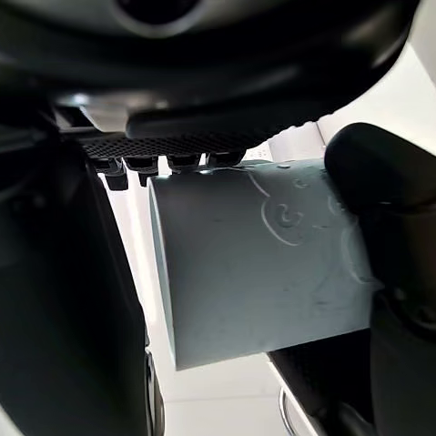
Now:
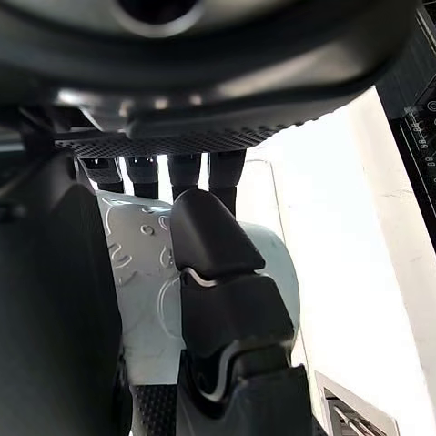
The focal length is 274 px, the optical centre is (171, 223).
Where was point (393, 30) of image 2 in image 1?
on the gripper
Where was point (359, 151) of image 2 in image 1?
[422, 58]
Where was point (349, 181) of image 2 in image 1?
[415, 95]
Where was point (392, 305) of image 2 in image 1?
out of view
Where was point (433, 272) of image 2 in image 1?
out of view
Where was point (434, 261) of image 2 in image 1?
out of view
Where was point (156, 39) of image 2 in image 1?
on the gripper
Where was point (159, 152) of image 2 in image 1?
on the gripper
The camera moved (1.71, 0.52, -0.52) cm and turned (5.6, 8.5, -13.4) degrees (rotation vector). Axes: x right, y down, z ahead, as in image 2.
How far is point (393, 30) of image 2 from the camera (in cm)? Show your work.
In image 1: it moves with the camera, so can't triangulate
Estimated depth ≈ 4.3 cm
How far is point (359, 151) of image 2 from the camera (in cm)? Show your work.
In image 1: (422, 58)
Lens distortion: too large to triangulate
Estimated depth ≈ 33.8 cm
